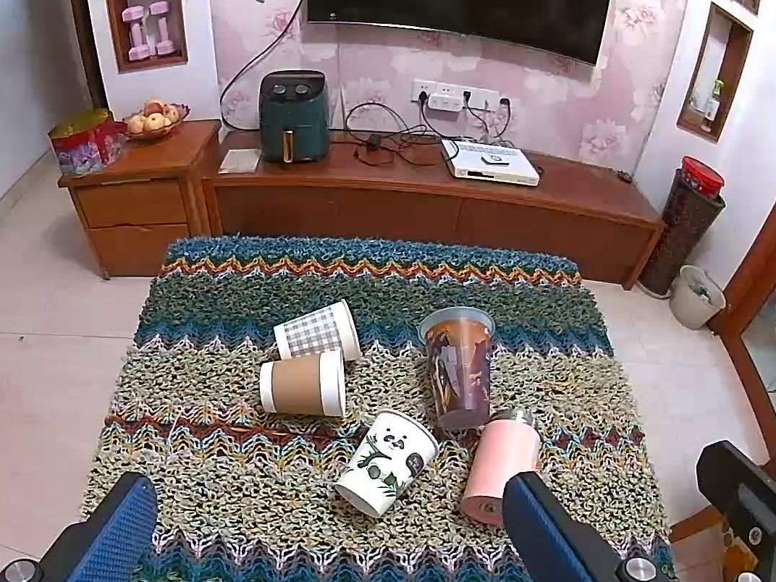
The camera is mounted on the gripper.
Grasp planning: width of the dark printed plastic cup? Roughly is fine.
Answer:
My estimate is 66 millimeters.
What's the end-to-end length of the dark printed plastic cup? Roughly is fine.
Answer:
Roughly 127 millimeters.
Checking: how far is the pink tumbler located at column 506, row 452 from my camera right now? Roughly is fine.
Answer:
I'd say 383 millimeters.
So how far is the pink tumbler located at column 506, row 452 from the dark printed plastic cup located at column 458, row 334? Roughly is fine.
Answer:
Approximately 132 millimeters.
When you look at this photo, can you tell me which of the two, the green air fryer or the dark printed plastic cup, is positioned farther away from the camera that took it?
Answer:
The green air fryer.
